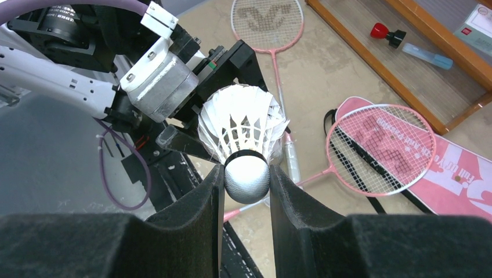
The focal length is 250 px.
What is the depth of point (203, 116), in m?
0.174
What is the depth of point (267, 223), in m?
0.549
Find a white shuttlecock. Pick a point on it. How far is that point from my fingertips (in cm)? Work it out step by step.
Where the fingertips would meet: pixel (247, 168), depth ≈ 15.0 cm
White shuttlecock: pixel (243, 123), depth ≈ 16.2 cm
Forward = object depth - fingertip depth = 16.2 - 15.0 = 1.2 cm
Right of the fingertips ≈ -0.3 cm
Down from the fingertips ≈ -2.8 cm
Distance = sqrt(forward^2 + right^2 + down^2) = sqrt(1.2^2 + (-0.3)^2 + (-2.8)^2) = 3.1 cm
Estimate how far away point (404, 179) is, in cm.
53.0
